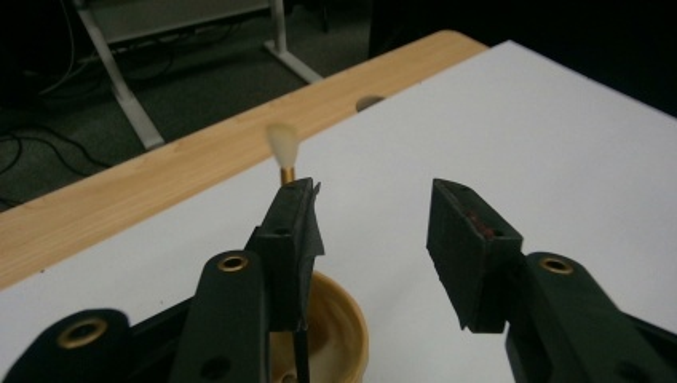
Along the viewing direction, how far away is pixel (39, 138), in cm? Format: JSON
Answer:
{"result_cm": 133.0}
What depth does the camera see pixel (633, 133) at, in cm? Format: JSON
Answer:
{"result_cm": 37.9}
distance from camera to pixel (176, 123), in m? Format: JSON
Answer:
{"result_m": 1.407}
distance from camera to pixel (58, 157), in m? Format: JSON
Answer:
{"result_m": 1.272}
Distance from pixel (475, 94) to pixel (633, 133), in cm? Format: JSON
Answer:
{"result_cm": 17.3}
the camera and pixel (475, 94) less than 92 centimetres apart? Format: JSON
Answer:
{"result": true}
